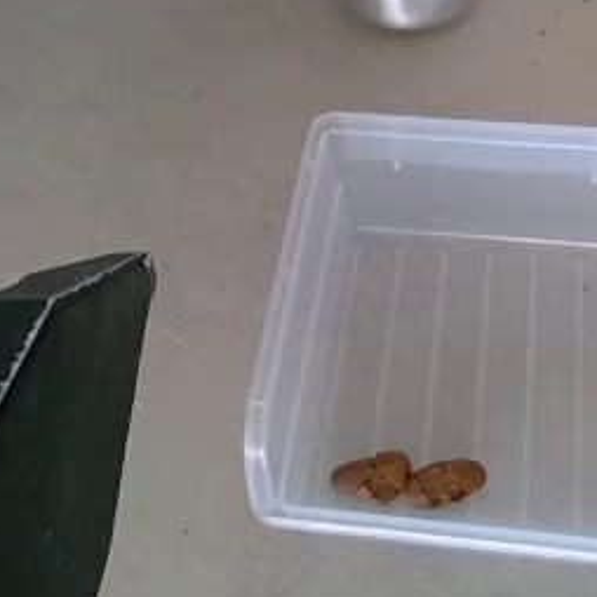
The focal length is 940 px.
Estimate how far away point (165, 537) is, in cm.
24.3
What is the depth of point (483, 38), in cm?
33.5
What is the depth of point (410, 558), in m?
0.239
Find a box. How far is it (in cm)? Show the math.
Position in the image: (494, 132)
Endpoints: (473, 551), (512, 123)
Size in the image = sqrt((512 - 473)^2 + (551 - 123)^2) = 430 px
Physical size ≈ 11.1 cm
Distance from the camera = focal length * physical size / size in the image = 940 * 11.1 / 430 = 24.3 cm
